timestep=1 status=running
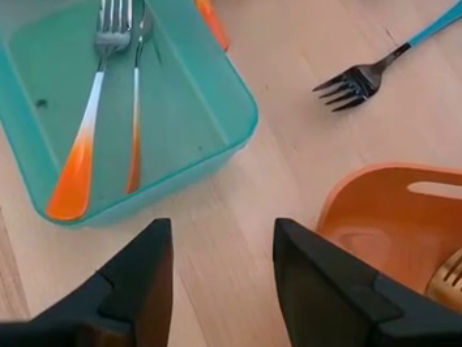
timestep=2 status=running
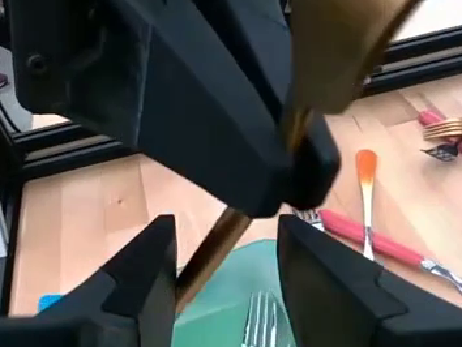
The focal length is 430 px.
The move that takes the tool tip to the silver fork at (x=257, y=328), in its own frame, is five centimetres to the right, eighteen centimetres down and eighteen centimetres forward.
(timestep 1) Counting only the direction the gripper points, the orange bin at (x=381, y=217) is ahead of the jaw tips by fourteen centimetres.
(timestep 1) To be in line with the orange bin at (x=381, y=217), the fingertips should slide eleven centimetres to the right.
